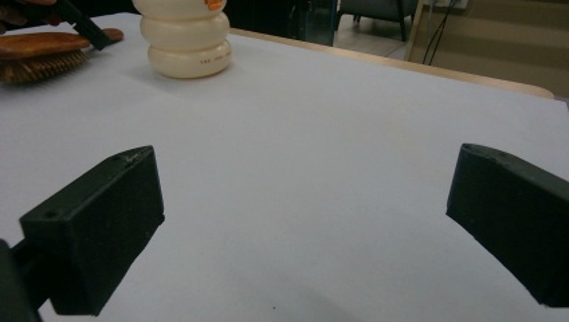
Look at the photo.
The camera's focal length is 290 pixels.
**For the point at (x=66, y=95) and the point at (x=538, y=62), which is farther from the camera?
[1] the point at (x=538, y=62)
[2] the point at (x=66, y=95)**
1

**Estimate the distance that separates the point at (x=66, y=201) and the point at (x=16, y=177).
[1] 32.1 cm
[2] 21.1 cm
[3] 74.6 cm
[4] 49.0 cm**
2

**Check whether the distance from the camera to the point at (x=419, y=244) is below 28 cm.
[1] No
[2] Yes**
2

